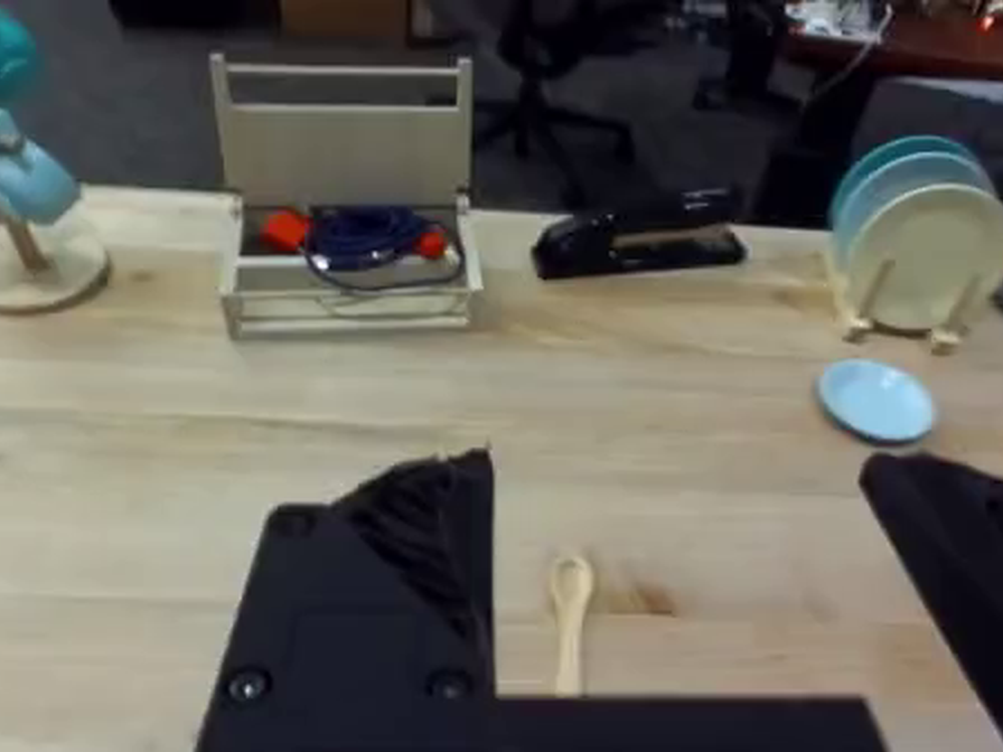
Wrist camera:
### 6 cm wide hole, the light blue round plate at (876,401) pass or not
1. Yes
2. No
2.

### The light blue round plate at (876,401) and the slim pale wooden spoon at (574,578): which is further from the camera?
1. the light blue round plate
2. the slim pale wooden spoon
1.

